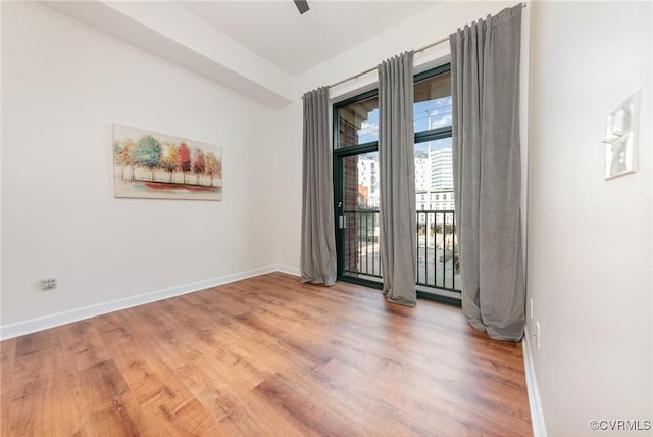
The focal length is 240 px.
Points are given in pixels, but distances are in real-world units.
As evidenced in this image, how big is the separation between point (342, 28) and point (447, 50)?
4.07ft

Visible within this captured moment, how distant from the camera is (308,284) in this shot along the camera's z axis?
132 inches

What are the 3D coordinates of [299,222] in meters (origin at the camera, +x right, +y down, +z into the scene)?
(-0.43, 0.06, 3.81)

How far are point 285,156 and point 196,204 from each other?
1.58 meters

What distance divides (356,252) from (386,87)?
2.20 metres

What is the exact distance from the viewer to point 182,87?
2.94m

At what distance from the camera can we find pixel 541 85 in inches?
54.2

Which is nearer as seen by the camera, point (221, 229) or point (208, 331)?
point (208, 331)

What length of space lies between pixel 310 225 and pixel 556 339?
279 centimetres

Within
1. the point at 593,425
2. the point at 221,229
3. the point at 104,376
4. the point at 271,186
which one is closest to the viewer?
the point at 593,425

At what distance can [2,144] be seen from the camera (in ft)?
6.27

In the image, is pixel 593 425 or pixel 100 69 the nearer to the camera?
pixel 593 425

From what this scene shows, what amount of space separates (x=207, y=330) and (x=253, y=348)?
56 centimetres

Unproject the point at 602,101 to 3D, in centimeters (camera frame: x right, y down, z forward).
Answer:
(69, -29, 59)

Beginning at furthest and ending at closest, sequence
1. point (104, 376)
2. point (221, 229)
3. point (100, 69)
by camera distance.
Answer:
point (221, 229), point (100, 69), point (104, 376)

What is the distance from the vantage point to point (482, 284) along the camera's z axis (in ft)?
6.56

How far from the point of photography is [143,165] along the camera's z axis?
2641mm

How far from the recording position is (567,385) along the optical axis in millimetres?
765

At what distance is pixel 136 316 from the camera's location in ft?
7.64

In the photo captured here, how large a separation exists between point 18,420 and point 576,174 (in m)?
2.59

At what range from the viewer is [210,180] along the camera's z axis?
3.21 meters

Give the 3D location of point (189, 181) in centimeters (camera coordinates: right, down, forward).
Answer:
(-173, -47, 300)

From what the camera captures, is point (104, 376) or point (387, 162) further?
point (387, 162)
